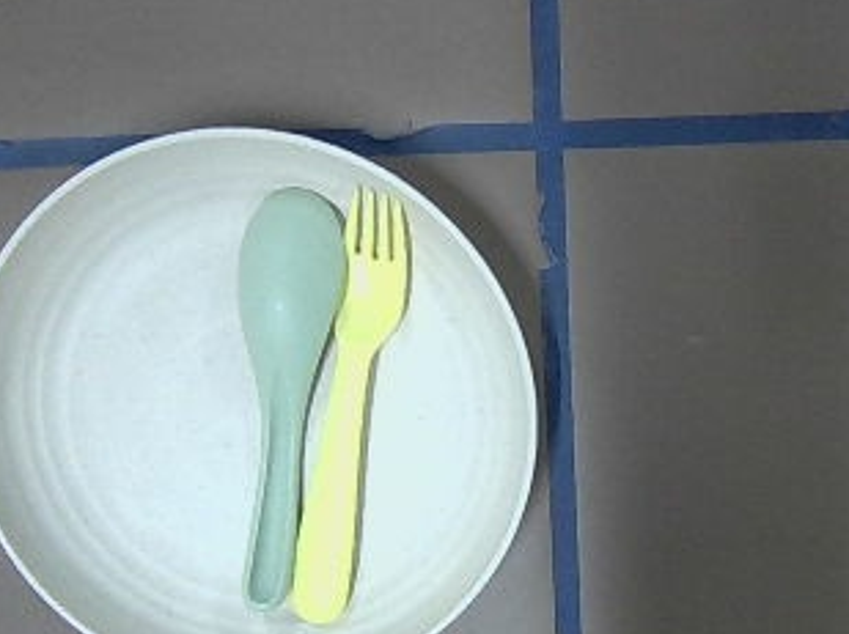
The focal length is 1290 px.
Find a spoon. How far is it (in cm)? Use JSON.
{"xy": [284, 382], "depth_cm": 46.0}
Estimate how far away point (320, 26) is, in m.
0.441
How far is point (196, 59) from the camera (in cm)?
44.3
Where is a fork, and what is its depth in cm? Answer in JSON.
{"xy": [350, 424], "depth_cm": 45.6}
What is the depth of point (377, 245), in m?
0.437
